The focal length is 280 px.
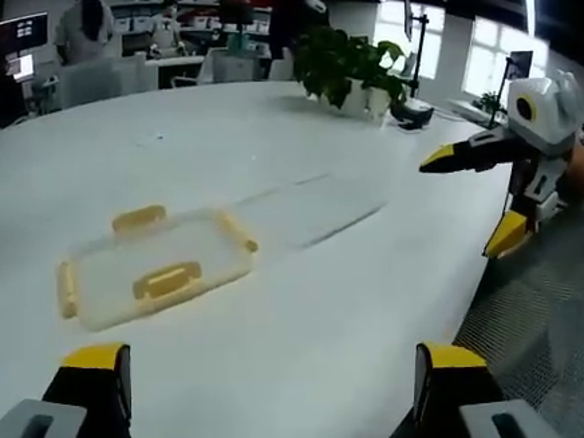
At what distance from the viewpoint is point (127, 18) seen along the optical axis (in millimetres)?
2933

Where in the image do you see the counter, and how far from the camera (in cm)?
(307, 319), 22.6 cm

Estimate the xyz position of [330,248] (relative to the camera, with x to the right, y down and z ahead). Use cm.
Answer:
(4.1, 3.2, 30.5)

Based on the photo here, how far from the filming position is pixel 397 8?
13.158 feet

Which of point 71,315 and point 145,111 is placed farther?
point 145,111

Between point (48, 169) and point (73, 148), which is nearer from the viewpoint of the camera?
point (48, 169)

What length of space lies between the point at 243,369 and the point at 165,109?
2.487 ft

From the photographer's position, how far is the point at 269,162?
18.32 inches

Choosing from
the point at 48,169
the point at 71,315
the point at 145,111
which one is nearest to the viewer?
the point at 71,315

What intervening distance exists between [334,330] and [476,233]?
0.292m

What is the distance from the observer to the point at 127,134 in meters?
0.535

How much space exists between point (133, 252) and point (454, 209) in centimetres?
46.5

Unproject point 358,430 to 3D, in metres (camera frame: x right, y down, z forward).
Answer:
(0.045, 0.142, 0.149)

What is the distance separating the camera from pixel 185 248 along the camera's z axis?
0.906 feet

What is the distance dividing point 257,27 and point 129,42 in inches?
76.31

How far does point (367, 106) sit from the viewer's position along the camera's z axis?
811 millimetres

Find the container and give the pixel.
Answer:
[153, 268]

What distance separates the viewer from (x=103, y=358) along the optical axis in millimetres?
77

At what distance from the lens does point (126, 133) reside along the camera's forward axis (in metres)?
0.544
